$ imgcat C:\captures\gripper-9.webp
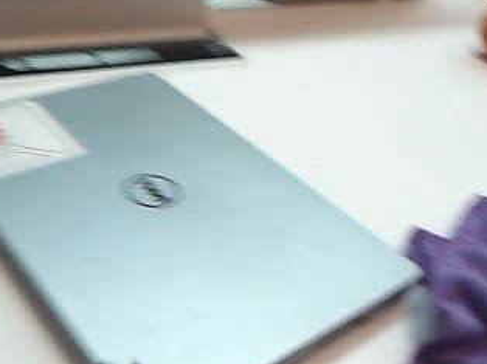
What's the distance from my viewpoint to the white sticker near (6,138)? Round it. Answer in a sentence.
The depth is 21 inches.
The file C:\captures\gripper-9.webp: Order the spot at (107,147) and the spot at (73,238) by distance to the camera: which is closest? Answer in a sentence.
The spot at (73,238) is closest.
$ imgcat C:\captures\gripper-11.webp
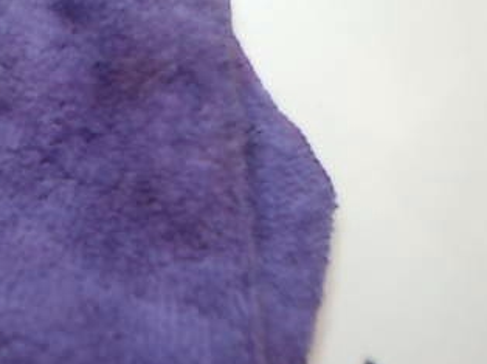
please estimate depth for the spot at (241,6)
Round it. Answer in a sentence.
It's roughly 9 inches from the lens.
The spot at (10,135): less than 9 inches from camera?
yes
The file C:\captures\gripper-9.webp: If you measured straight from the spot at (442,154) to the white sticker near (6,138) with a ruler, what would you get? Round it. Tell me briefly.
About 16 inches, straight-line.
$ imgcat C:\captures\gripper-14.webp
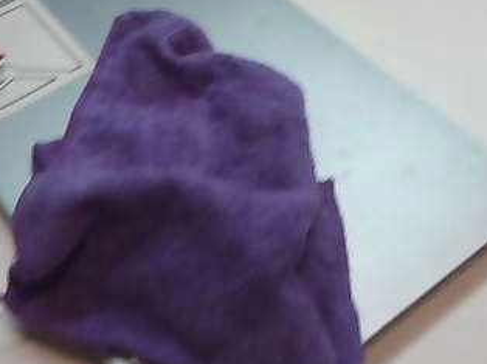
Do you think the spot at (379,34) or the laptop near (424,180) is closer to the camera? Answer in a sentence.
That's the laptop near (424,180).
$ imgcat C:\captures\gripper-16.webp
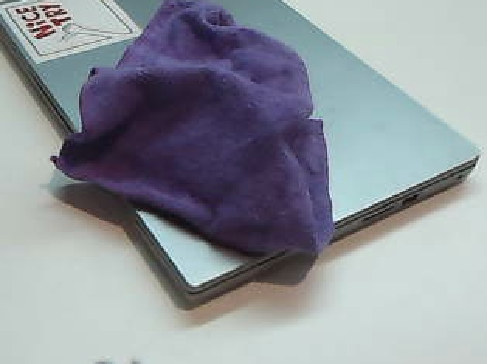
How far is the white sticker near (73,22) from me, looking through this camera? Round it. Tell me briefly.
Somewhere near 21 inches.
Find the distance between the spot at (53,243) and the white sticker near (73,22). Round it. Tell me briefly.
Around 8 inches, point to point.
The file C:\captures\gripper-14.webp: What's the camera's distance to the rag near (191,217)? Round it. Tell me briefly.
Estimated at 12 inches.
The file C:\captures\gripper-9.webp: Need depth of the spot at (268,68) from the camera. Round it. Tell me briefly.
Somewhere near 31 inches.
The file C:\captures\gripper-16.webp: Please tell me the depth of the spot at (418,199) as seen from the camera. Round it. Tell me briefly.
Roughly 18 inches from the viewpoint.
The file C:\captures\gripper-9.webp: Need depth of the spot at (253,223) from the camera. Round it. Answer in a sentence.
It's about 20 inches away.
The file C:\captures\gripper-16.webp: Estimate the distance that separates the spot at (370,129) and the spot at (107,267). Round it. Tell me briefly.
8 inches or so.
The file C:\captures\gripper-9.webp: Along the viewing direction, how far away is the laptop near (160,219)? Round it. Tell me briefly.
Estimated at 19 inches.
